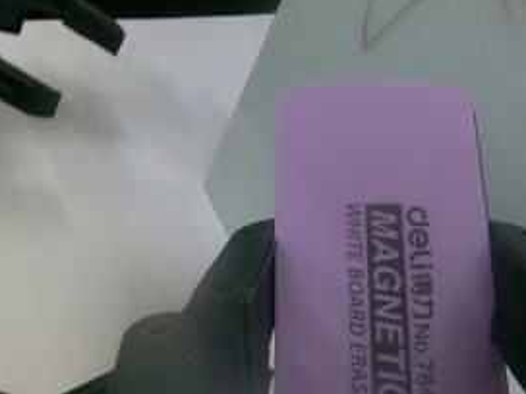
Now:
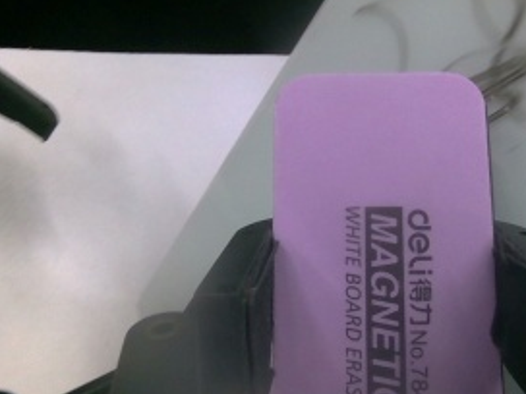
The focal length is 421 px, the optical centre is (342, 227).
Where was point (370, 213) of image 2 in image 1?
moved
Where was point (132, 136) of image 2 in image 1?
[178, 72]
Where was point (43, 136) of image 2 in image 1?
[113, 51]
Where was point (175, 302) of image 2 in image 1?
[235, 161]
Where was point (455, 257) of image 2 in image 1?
moved
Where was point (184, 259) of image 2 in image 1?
[239, 125]
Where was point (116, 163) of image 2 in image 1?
[169, 91]
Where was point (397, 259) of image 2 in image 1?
moved
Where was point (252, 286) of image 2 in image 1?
on the gripper
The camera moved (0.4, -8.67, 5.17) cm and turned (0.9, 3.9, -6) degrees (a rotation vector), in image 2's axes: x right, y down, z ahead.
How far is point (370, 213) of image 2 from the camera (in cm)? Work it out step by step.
In image 1: it moved, so can't triangulate
Depth ≈ 8.4 cm
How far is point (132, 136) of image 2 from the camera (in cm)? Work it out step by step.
In image 1: (178, 72)
Lens distortion: small
Corrected for the turn = (178, 72) rotated by (-0.9, -3.9, 6) degrees = (163, 57)
Parallax in y = 57 - 136 = -79 px
Pixels from centre = 57 - 227 = -170 px
Depth = (focal length * move down - pixels from centre * move ahead) / parallax = (421 * (-8.67) - (-170) * 5.17) / (-79) = (-3650.07 - (-878.9)) / (-79) = -2771.17 / (-79) = 35.1 cm
